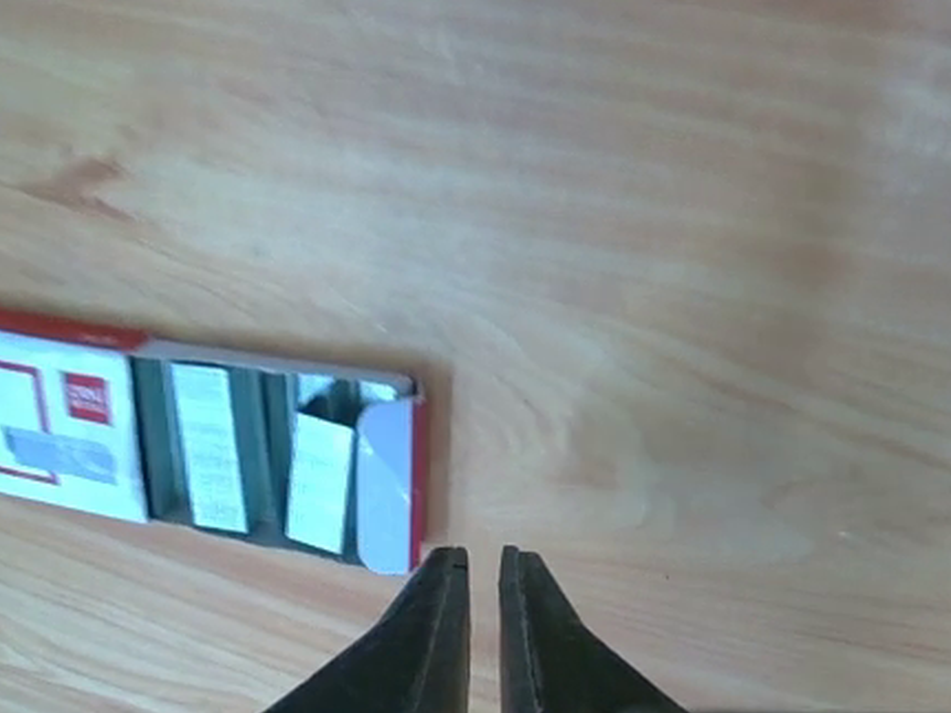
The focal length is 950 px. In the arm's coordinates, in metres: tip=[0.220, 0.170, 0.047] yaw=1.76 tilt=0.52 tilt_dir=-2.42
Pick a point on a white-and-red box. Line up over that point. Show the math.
White-and-red box: at (7, 394)
Where the gripper would land: (531, 477)
Error right in the image ≈ -0.106 m
Error up in the image ≈ 0.011 m
Image right, in the arm's axes = (cos(yaw), sin(yaw)) = (cos(1.76), sin(1.76)) = (-0.188, 0.982)
Image up, in the arm's axes = (-sin(yaw), cos(yaw)) = (-0.982, -0.188)
Move = error right × image right + error up × image up = -0.106 × (-0.188, 0.982) + 0.011 × (-0.982, -0.188) = (0.009, -0.106) m
Target = tip + move = (0.220, 0.170) + (0.009, -0.106) = (0.229, 0.064) m
Distance to move = √(0.009² + (-0.106)²) = 0.106 m
Already lined up (within 0.02 m)? 0.106 ≥ 0.02, so no
